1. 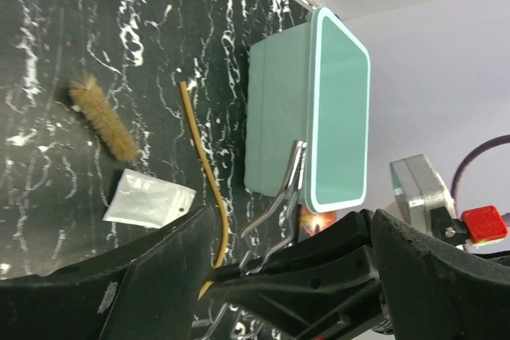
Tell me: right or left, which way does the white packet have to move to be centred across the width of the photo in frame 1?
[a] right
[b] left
a
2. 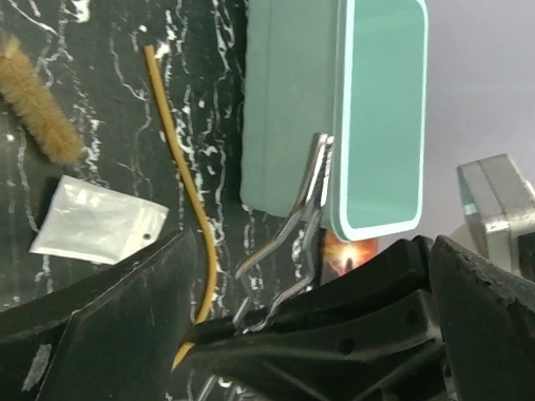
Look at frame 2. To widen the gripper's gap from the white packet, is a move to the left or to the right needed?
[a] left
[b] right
b
